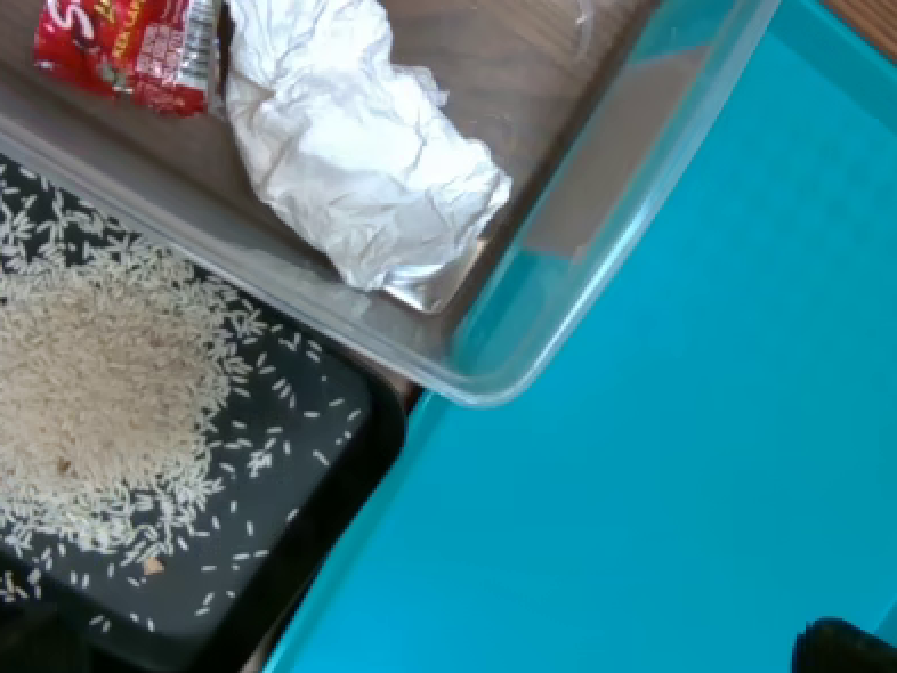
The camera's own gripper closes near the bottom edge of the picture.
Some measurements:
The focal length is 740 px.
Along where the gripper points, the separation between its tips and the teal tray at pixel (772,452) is 10 inches.
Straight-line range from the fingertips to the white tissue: 8 inches.
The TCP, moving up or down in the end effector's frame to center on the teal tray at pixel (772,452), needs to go 5 inches down.
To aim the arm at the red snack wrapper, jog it 4 inches left and 3 inches up.
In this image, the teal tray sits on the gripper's right.
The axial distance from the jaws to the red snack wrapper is 8 inches.
